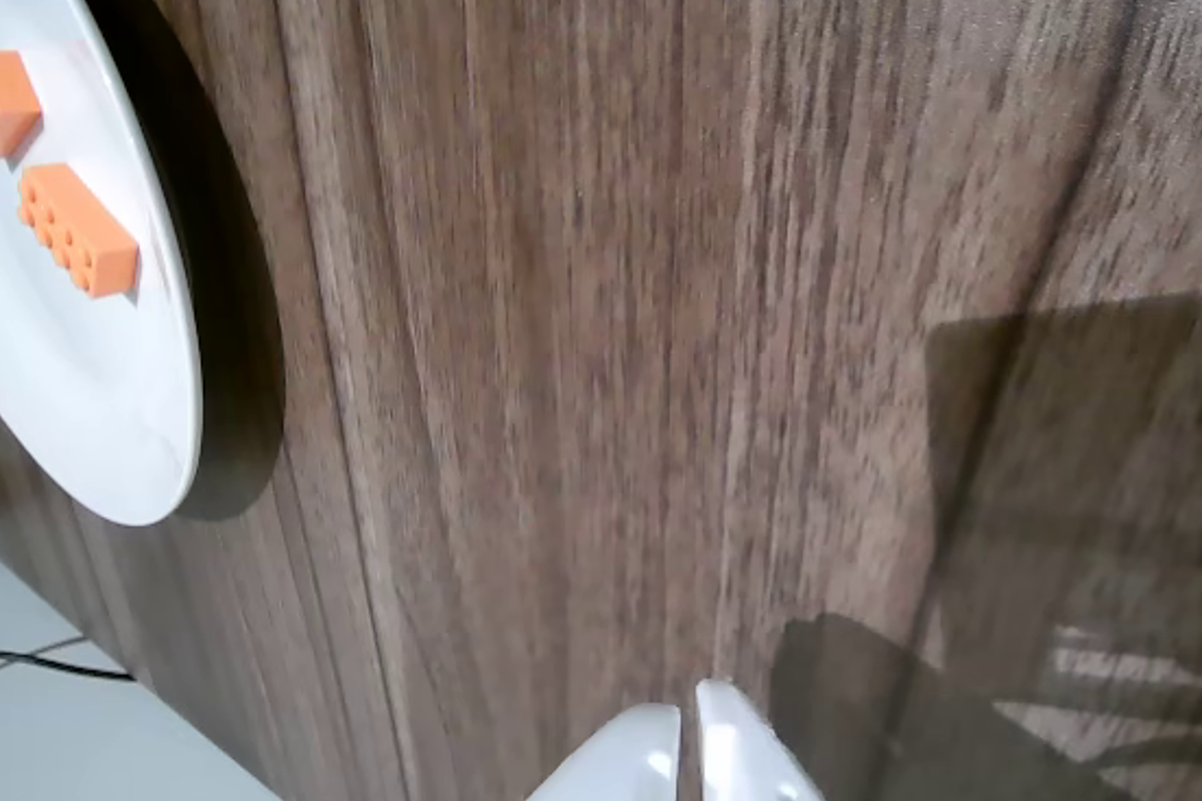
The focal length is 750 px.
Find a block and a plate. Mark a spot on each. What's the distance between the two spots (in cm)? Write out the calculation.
Block: at (81, 230), depth ≈ 20.5 cm
Plate: at (114, 452), depth ≈ 25.0 cm
Offset in the image plane ≈ 6.4 cm
Depth offset = 25.0 − 20.5 = 4.5 cm
Straight-line distance = √(offset in the image plane² + depth offset²) = √(6.4² + 4.5²) = 7.8 cm
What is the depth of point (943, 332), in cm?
10.1
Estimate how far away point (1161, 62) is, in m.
0.08
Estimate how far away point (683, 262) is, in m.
0.12
